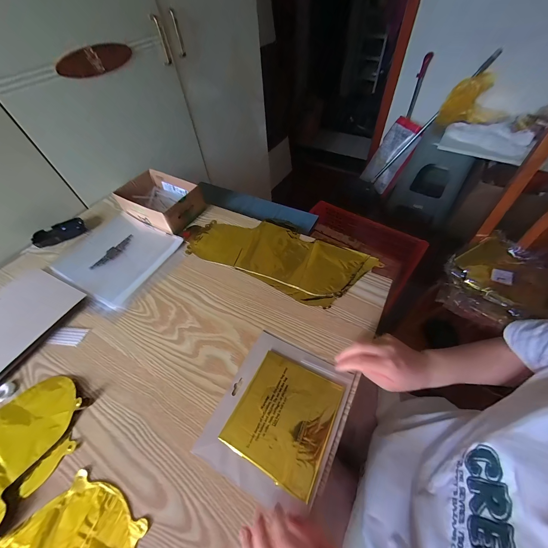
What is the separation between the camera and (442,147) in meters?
1.533

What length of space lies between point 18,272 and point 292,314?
62.7 cm

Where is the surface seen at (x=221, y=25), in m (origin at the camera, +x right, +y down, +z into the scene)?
(-0.237, -1.116, 1.070)

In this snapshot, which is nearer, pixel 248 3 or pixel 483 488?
pixel 483 488

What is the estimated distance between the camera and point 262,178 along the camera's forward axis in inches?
68.61

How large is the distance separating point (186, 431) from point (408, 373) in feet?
1.046

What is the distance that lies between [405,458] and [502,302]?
1.977 feet

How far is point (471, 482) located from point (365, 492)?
0.196m

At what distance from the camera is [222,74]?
1.299 meters

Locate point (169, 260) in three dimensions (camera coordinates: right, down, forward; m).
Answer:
(-0.240, -0.031, 0.548)

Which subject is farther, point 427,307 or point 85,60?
point 427,307

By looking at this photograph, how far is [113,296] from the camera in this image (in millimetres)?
488

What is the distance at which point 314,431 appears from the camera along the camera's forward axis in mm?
328

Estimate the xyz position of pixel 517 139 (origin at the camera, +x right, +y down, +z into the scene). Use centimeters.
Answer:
(161.6, -89.6, 158.6)

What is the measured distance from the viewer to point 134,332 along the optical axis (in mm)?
441

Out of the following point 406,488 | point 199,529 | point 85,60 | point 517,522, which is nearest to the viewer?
point 517,522

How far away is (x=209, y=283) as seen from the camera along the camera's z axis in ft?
1.629

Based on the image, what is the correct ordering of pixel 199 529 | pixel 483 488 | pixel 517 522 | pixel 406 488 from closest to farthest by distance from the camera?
pixel 517 522
pixel 483 488
pixel 199 529
pixel 406 488

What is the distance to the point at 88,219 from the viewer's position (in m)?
0.660

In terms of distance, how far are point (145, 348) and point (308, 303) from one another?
0.304 meters

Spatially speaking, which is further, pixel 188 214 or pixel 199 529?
pixel 188 214

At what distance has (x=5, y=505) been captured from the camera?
29.7 centimetres

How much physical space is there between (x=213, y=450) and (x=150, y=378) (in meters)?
0.152
